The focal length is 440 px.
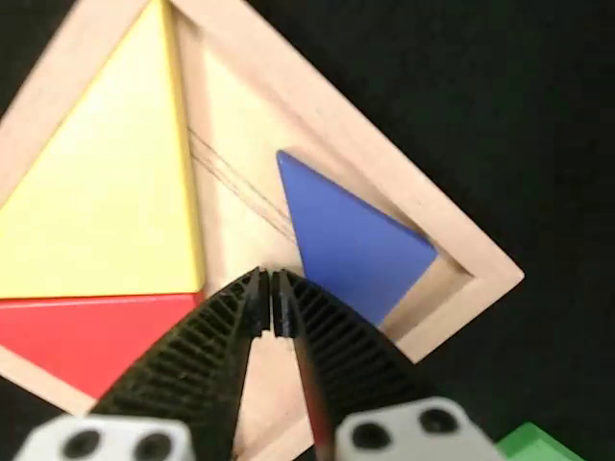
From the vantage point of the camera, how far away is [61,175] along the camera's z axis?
0.102 metres

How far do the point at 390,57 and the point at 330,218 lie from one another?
0.135 feet

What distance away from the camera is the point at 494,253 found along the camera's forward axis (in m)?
0.115

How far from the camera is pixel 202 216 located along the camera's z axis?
0.373ft

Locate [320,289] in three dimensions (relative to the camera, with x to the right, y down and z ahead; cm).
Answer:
(0.5, 1.7, 11.0)

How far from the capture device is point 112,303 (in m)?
0.116

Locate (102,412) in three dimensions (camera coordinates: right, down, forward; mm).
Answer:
(-36, 34, 79)

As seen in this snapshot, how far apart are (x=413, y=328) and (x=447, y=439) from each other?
0.053 m

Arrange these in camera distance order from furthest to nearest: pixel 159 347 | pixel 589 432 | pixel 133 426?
pixel 589 432
pixel 159 347
pixel 133 426

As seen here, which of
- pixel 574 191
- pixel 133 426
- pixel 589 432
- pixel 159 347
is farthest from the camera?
pixel 589 432

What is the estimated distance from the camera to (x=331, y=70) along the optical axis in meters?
0.103

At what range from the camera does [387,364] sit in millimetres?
91

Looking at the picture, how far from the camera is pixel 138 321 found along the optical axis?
11.9 centimetres

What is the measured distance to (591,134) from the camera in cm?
11.3

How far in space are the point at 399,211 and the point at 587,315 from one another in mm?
72

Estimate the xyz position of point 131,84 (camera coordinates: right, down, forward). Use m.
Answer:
(-0.037, -0.030, 0.095)

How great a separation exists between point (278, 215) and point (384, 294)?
0.037m

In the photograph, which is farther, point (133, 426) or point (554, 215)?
point (554, 215)

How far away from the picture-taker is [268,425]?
0.143 metres

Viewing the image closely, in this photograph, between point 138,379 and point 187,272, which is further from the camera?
point 187,272

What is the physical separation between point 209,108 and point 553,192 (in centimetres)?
9.3

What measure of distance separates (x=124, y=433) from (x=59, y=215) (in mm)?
57
